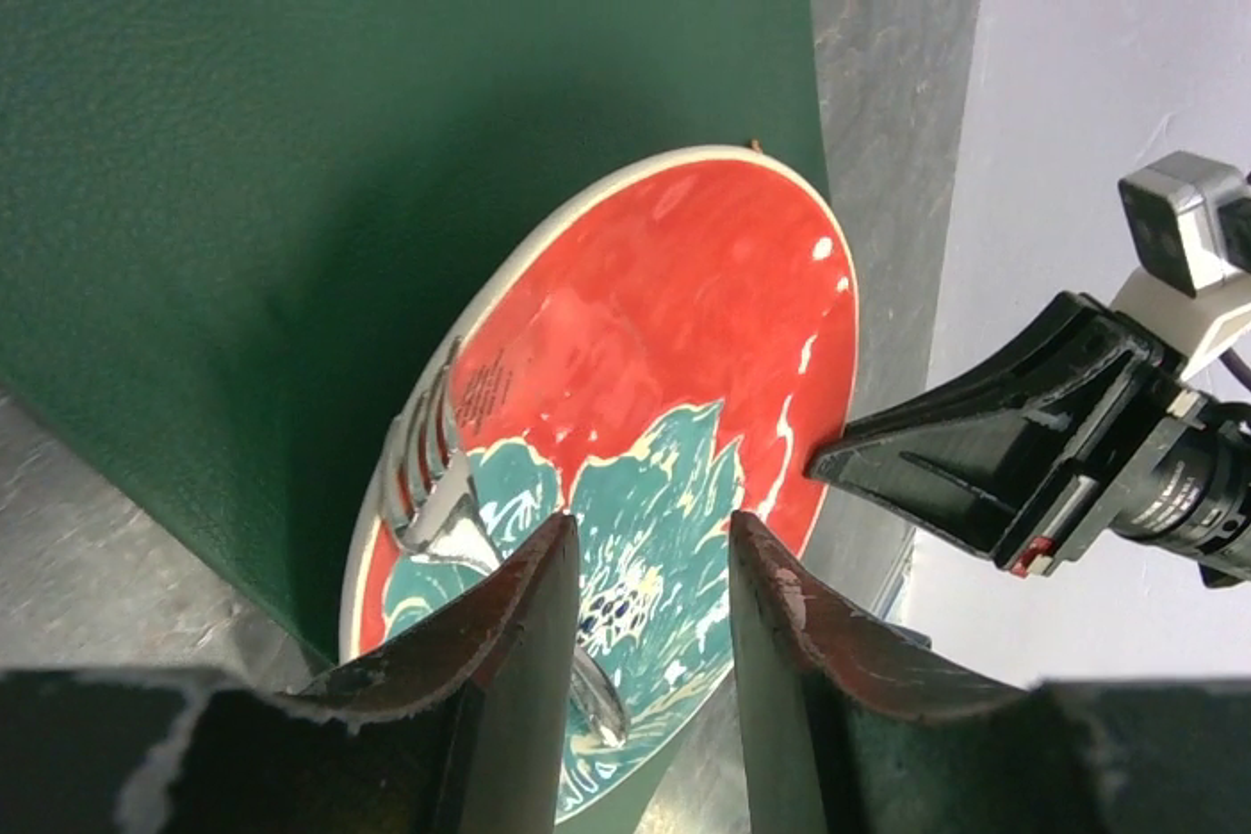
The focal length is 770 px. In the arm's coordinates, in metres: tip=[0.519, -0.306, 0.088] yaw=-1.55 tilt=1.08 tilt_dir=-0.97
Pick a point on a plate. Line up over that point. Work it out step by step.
Plate: pixel (651, 391)
Spot straight below the gripper: (468, 469)
Gap right in the image ≈ 0.077 m
Gap up in the image ≈ -0.004 m
Image right, in the arm's axes = (cos(yaw), sin(yaw)) = (cos(-1.55), sin(-1.55)) = (0.021, -1.000)
Image up, in the arm's axes = (-sin(yaw), cos(yaw)) = (1.000, 0.021)
Move = gap right * image right + gap up * image up = 0.077 * (0.021, -1.000) + (-0.004) * (1.000, 0.021) = (-0.002, -0.077) m
New position = tip + move = (0.519, -0.306) + (-0.002, -0.077) = (0.517, -0.383) m
Distance to move = sqrt((-0.002)^2 + (-0.077)^2) = 0.077 m
Lined up already (within 0.02 m)? 0.077 >= 0.02, so no
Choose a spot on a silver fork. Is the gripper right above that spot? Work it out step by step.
Silver fork: pixel (430, 508)
Spot straight below the gripper: (468, 469)
Gap right in the image ≈ -0.011 m
Gap up in the image ≈ -0.005 m
Image right, in the arm's axes = (cos(yaw), sin(yaw)) = (cos(-1.55), sin(-1.55)) = (0.021, -1.000)
Image up, in the arm's axes = (-sin(yaw), cos(yaw)) = (1.000, 0.021)
Move = gap right * image right + gap up * image up = -0.011 * (0.021, -1.000) + (-0.005) * (1.000, 0.021) = (-0.005, 0.011) m
New position = tip + move = (0.519, -0.306) + (-0.005, 0.011) = (0.514, -0.295) m
Distance to move = sqrt((-0.005)^2 + 0.011^2) = 0.012 m
Lined up (within 0.02 m)? 0.012 < 0.02, so yes
